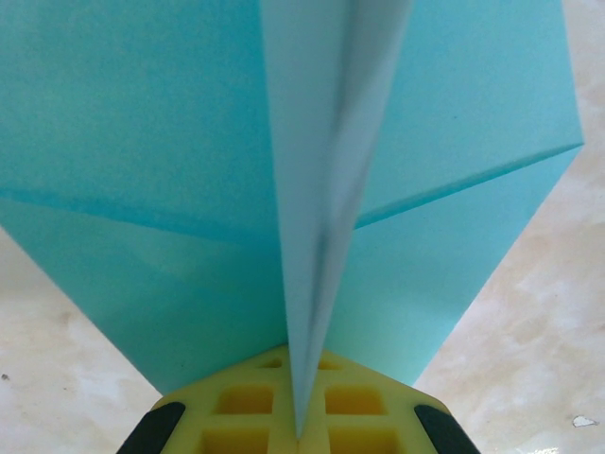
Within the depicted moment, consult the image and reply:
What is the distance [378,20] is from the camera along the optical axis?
0.079 meters

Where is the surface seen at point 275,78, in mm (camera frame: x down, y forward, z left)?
(-32, 79, 4)

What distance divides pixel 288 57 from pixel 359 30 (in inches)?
0.65

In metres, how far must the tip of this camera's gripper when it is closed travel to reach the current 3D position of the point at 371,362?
0.027

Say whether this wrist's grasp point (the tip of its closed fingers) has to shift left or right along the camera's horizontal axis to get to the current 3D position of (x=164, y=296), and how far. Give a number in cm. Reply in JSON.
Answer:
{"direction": "left", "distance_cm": 3.2}

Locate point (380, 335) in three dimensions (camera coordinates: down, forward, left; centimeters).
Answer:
(3.0, 10.7, -2.4)

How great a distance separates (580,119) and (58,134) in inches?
4.82

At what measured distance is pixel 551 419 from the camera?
0.448 feet

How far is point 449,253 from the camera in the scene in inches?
4.02

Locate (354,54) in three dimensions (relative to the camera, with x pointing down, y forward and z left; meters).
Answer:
(-0.038, 0.081, -0.013)

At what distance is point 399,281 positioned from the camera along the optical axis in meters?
0.102

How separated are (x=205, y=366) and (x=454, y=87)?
9.2 cm

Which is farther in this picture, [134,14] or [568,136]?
[568,136]

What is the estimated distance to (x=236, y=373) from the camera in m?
0.075

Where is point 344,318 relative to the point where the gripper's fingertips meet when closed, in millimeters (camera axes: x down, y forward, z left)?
(-10, 7, -12)

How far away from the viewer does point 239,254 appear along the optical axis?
0.087 metres

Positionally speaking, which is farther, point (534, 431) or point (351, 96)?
point (534, 431)

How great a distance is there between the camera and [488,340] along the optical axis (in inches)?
4.67

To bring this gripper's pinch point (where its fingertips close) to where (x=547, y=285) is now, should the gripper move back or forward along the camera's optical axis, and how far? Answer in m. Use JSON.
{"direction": "forward", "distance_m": 0.019}

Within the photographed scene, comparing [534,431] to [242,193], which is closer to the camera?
[242,193]

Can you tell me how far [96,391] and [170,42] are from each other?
0.324 ft

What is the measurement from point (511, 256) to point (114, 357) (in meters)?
0.118

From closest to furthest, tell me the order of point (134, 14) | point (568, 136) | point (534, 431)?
point (134, 14)
point (568, 136)
point (534, 431)

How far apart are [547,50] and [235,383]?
102mm

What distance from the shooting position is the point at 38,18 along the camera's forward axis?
0.224 feet

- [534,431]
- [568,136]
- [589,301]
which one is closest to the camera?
[568,136]

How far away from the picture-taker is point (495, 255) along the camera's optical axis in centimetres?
10.5
